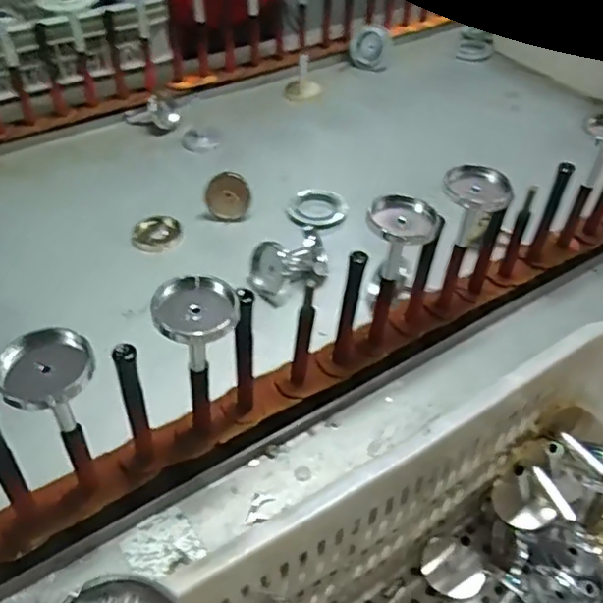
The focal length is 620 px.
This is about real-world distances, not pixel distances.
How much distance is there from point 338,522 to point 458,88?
3.066ft

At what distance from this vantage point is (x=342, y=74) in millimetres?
1178

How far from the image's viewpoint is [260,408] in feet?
1.980

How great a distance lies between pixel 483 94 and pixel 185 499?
3.042 ft

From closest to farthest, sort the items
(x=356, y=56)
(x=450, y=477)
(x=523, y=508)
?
(x=450, y=477)
(x=523, y=508)
(x=356, y=56)

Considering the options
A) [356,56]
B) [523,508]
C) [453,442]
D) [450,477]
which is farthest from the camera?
[356,56]

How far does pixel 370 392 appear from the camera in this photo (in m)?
0.639

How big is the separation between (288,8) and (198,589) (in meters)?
0.992

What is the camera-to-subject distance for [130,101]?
1069mm

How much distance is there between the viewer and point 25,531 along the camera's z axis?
1.672 feet

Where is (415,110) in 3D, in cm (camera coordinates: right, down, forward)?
(20.8, -34.7, 112.3)

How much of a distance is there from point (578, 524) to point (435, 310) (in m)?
0.258

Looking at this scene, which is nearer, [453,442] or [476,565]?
[453,442]

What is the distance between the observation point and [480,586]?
657 mm

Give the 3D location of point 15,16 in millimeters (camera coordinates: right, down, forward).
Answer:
(-418, -417, 905)

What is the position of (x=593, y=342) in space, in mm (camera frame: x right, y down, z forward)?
(261, 36, 554)

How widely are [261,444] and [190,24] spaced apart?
0.753 meters

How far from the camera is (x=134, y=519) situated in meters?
0.540

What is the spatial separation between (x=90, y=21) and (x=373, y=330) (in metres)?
0.688

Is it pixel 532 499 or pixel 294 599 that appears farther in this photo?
pixel 532 499

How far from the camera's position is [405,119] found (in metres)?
1.110

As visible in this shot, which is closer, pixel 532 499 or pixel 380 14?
pixel 532 499

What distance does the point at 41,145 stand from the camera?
0.999m
